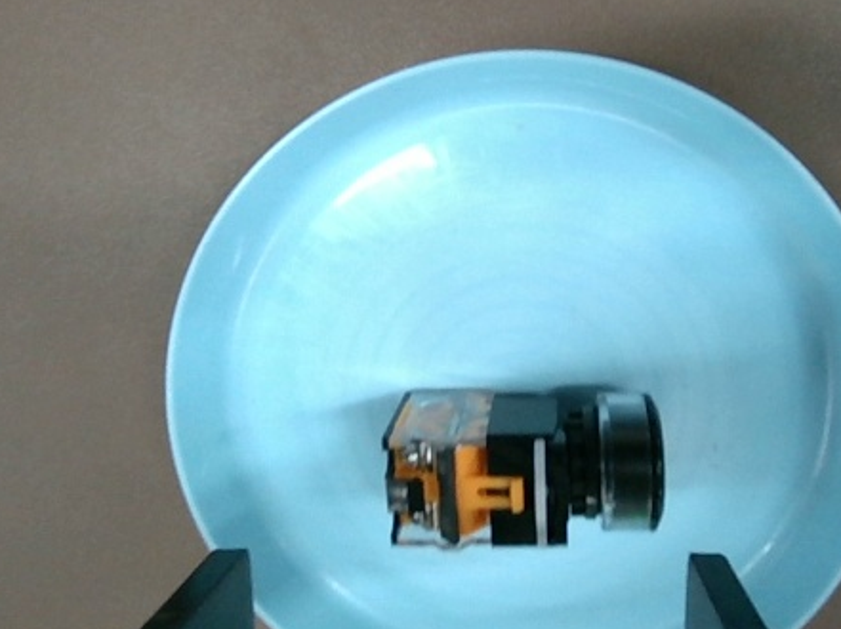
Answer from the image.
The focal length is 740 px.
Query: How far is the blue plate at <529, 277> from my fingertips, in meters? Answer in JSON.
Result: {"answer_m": 0.078}
